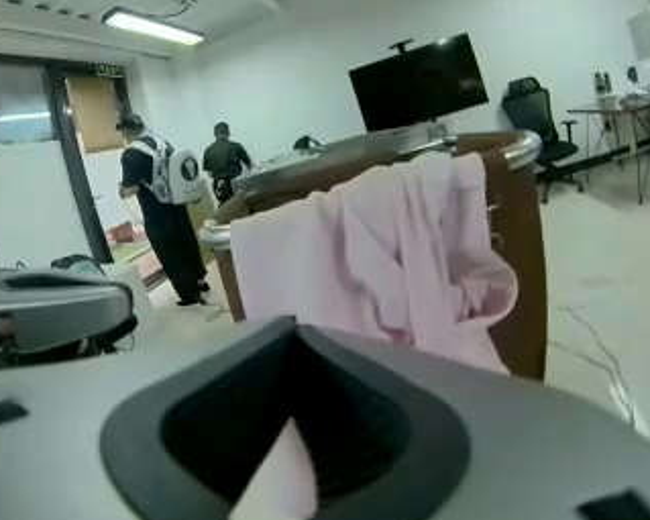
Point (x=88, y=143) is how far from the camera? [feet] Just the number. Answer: 8.3
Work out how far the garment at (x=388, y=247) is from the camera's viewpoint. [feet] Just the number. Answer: 0.9
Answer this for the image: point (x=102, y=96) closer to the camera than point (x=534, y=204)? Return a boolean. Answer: false
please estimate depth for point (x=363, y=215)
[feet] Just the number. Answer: 0.9
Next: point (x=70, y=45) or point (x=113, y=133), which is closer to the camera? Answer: point (x=70, y=45)
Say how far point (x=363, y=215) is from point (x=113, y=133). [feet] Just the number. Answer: 12.1
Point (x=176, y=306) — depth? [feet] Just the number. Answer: 9.2
